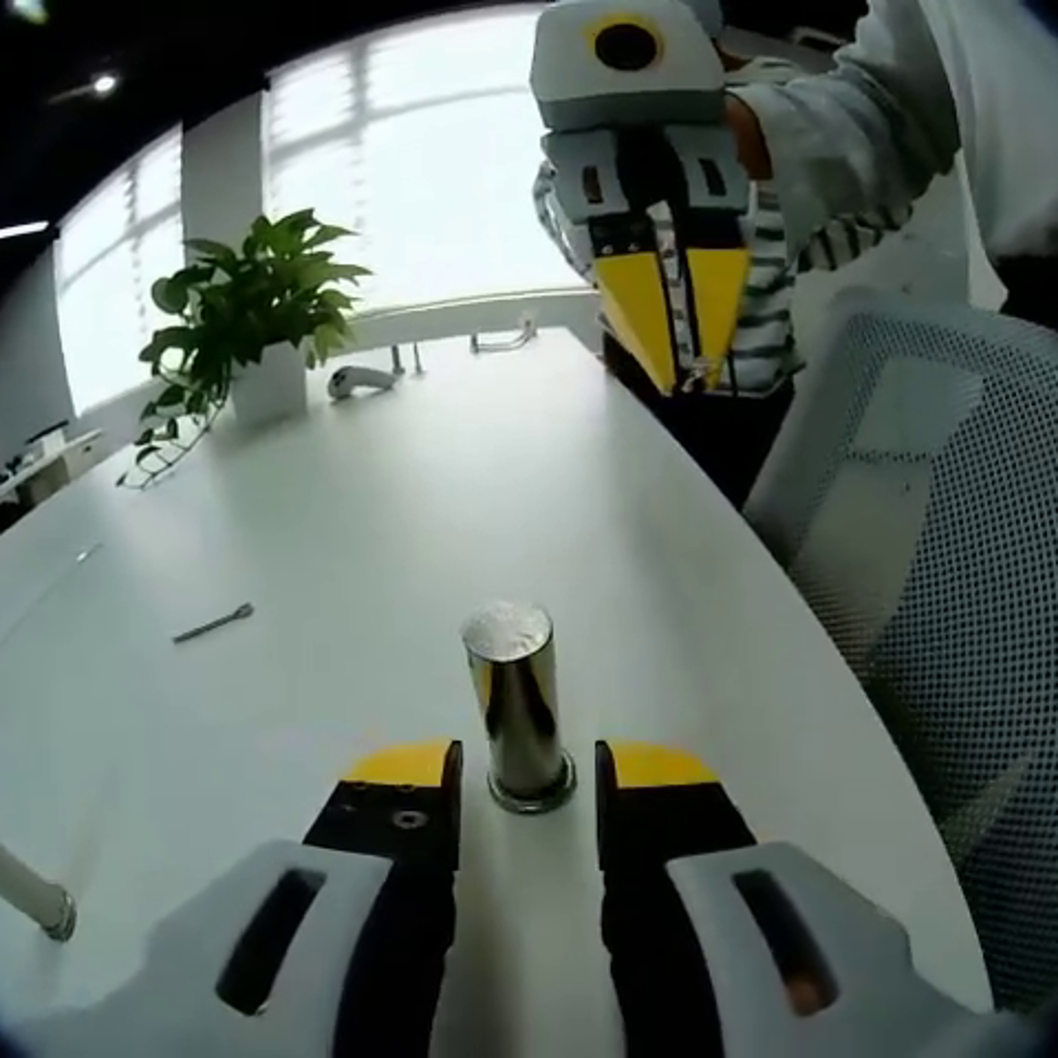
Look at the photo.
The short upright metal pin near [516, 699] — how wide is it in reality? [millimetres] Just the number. 18
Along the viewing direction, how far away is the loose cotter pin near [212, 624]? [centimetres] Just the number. 20.9
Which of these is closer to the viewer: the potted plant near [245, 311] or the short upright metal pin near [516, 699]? short upright metal pin
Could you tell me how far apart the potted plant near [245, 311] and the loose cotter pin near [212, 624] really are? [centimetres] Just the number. 58.8
